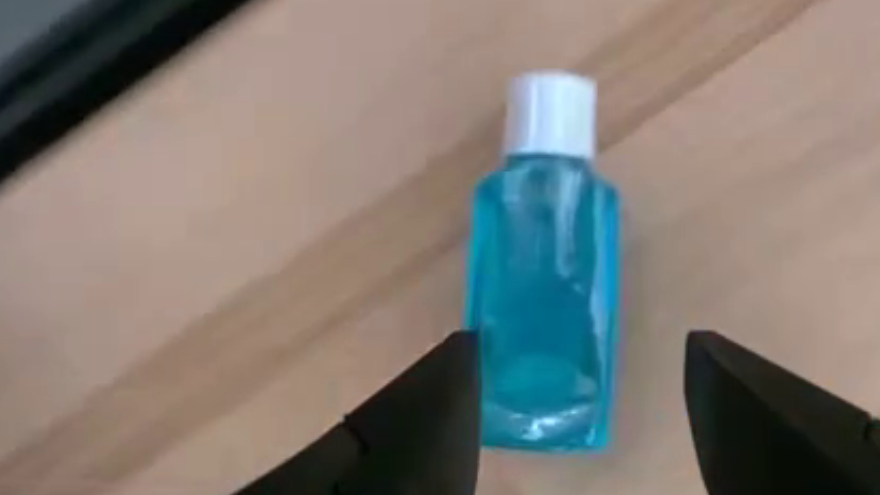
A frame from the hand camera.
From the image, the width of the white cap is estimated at 2.1 cm.
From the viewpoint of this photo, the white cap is 16.8 cm away.
